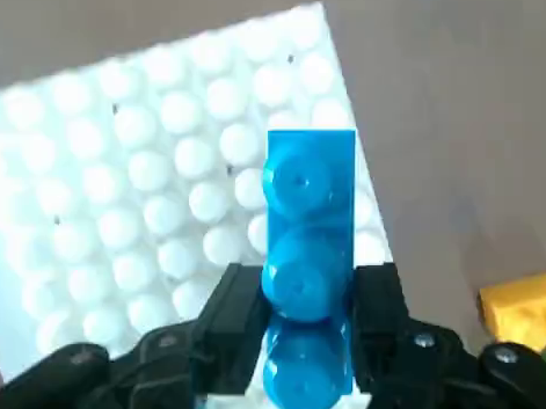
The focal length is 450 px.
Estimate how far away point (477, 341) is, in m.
0.36
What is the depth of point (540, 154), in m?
0.35
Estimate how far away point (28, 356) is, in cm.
32.2
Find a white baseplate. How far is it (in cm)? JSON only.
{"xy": [142, 163], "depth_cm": 29.7}
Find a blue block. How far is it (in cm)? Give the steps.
Location: (308, 233)
Opposite edges: (307, 321), (309, 131)
Size in pixels = sqrt((309 - 307)^2 + (321 - 131)^2) = 190 px
Physical size: about 5.5 cm
Distance = focal length * physical size / size in pixels = 450 * 5.5 / 190 = 13.0 cm
